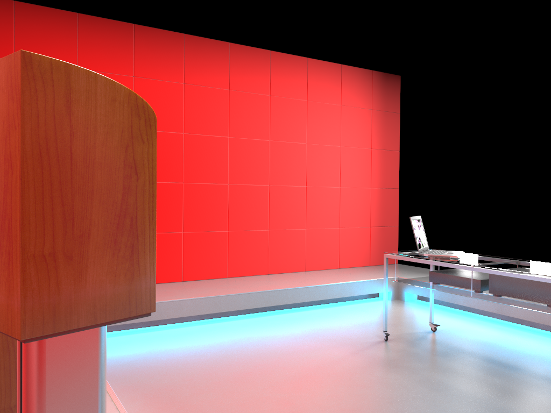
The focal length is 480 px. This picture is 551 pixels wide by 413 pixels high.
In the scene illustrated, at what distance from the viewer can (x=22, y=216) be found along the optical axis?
0.66m

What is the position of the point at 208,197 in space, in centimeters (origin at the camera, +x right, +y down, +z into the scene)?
(-70, -10, 495)

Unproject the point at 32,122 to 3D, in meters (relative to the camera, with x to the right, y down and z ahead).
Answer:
(-0.34, -0.12, 0.67)

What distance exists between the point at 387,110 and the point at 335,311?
2884 millimetres

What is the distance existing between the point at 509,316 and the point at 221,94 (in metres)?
3.53

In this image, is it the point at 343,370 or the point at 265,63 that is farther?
the point at 265,63

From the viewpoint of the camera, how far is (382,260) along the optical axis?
622 centimetres

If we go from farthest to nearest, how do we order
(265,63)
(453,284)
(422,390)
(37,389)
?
1. (265,63)
2. (453,284)
3. (422,390)
4. (37,389)

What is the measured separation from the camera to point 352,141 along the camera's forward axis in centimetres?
592

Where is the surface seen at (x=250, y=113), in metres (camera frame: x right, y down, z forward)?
(-0.27, -1.01, 5.19)

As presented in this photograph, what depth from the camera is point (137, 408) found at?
2.47 metres

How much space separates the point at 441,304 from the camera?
500 centimetres

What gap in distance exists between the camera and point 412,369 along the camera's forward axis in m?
3.09

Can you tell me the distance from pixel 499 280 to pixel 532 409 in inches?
31.6

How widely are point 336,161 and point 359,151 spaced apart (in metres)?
0.38

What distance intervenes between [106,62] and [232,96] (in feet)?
4.26

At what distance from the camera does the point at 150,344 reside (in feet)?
11.7

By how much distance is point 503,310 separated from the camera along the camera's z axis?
13.7 ft

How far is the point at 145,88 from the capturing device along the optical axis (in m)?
4.60

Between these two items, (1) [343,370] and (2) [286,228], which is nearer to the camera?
(1) [343,370]

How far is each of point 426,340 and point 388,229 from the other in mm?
2660

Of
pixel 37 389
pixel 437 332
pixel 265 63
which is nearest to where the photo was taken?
pixel 37 389

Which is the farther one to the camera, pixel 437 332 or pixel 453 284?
pixel 437 332
